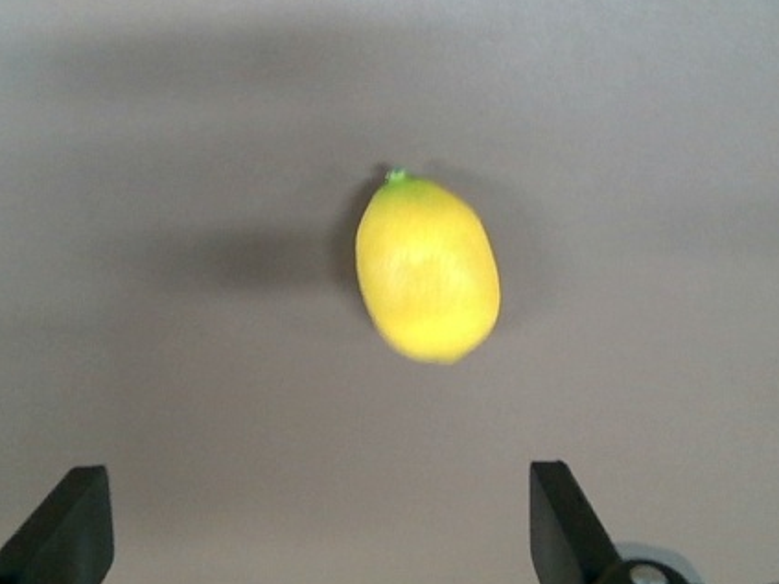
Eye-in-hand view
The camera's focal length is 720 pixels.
**Question:** Is the tool tip left of the lemon at [428, 275]?
**Answer:** yes

**Question:** What's the z-distance of the lemon at [428, 275] from the camera in cm?
**Answer:** 29.4

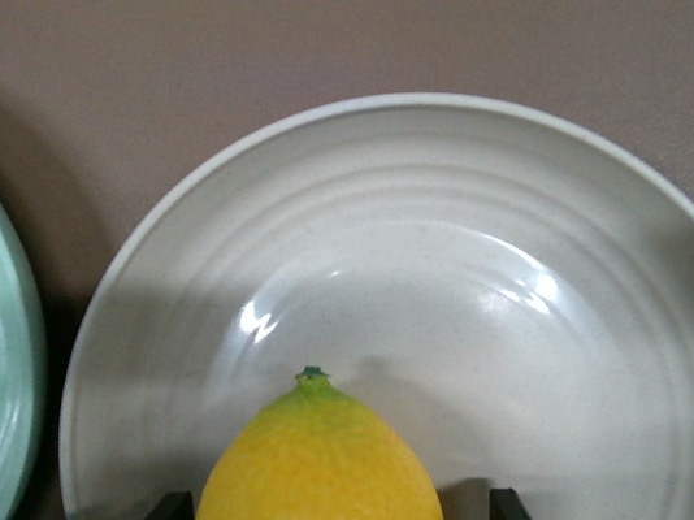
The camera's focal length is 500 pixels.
**Question:** Is the tool tip left of the plate at [486, 272]?
**Answer:** yes

**Question:** What's the z-distance of the plate at [486, 272] from the camera in cm?
**Answer:** 14.3

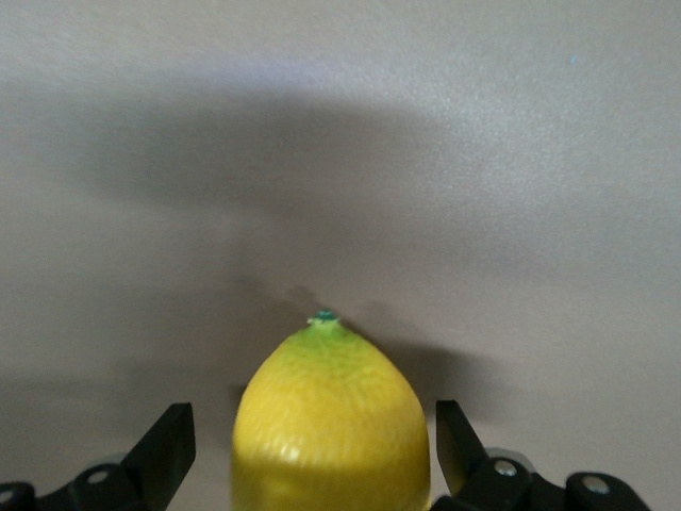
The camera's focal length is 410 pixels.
**Question:** What's the z-distance of the lemon at [330, 437] from the camera in cm?
**Answer:** 11.0

